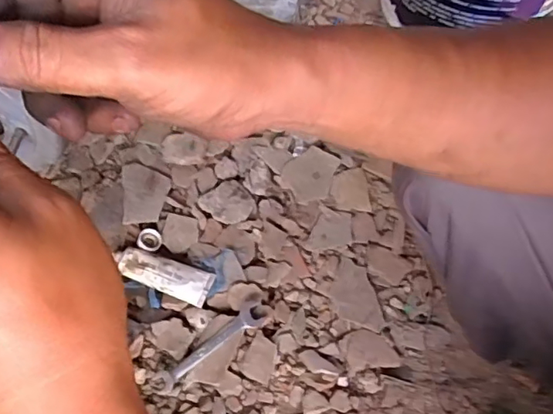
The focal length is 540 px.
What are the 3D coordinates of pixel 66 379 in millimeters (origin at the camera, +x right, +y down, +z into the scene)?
(-60, 49, 155)

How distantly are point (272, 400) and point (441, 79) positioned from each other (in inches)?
18.78

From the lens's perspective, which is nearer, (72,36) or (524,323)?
(72,36)

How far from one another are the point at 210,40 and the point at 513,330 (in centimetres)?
30.1

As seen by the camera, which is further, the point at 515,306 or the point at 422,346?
the point at 422,346

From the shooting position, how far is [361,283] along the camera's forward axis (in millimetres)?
686

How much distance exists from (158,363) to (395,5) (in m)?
0.597

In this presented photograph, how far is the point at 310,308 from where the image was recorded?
2.206 feet

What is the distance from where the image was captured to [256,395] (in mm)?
625

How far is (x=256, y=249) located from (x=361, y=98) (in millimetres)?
483

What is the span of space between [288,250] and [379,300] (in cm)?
13.0

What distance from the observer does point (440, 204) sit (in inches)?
13.70

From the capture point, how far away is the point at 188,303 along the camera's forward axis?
654 millimetres

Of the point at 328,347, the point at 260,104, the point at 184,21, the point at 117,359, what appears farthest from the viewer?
the point at 328,347

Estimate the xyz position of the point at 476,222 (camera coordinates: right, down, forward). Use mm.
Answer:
(127, 10, 343)

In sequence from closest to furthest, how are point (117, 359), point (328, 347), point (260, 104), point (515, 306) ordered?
point (117, 359)
point (260, 104)
point (515, 306)
point (328, 347)

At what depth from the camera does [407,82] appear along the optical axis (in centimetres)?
23.9

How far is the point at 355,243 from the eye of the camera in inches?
28.13

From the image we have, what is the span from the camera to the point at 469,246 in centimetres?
35.1

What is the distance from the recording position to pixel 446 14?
0.747 m

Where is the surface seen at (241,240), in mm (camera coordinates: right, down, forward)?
(-46, 44, 707)

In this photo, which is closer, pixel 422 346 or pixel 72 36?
pixel 72 36

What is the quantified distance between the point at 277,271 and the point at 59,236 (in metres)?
0.530
